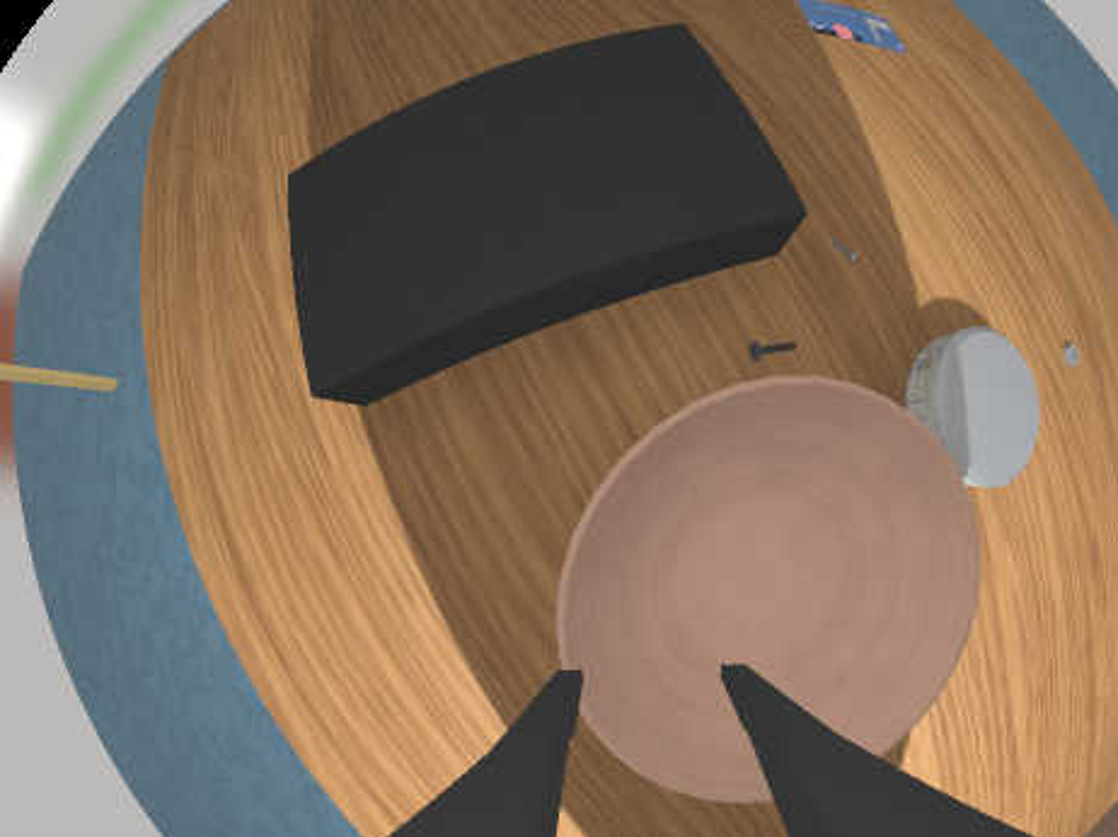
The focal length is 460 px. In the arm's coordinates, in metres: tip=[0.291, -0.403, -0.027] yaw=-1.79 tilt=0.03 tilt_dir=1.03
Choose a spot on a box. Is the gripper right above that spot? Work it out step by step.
Box: pixel (526, 206)
Going straight down, the gripper lands at: (645, 604)
Error right in the image ≈ -0.049 m
Error up in the image ≈ 0.174 m
Image right, in the arm's axes = (cos(yaw), sin(yaw)) = (cos(-1.79), sin(-1.79)) = (-0.217, -0.976)
Image up, in the arm's axes = (-sin(yaw), cos(yaw)) = (0.976, -0.217)
Move = error right × image right + error up × image up = -0.049 × (-0.217, -0.976) + 0.174 × (0.976, -0.217) = (0.180, 0.010) m
Goal = tip + move = (0.291, -0.403) + (0.180, 0.010) = (0.471, -0.393) m
Distance to move = √(0.180² + 0.010²) = 0.180 m
Lined up (within 0.02 m)? 0.180 ≥ 0.02, so no
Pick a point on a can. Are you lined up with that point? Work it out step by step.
Can: pixel (976, 402)
Going straight down, the gripper lands at: (645, 604)
Error right in the image ≈ 0.166 m
Error up in the image ≈ 0.094 m
Image right, in the arm's axes = (cos(yaw), sin(yaw)) = (cos(-1.79), sin(-1.79)) = (-0.217, -0.976)
Image up, in the arm's axes = (-sin(yaw), cos(yaw)) = (0.976, -0.217)
Move = error right × image right + error up × image up = 0.166 × (-0.217, -0.976) + 0.094 × (0.976, -0.217) = (0.056, -0.182) m
Goal = tip + move = (0.291, -0.403) + (0.056, -0.182) = (0.347, -0.585) m
Distance to move = √(0.056² + (-0.182)²) = 0.190 m
Lined up (within 0.02 m)? 0.190 ≥ 0.02, so no
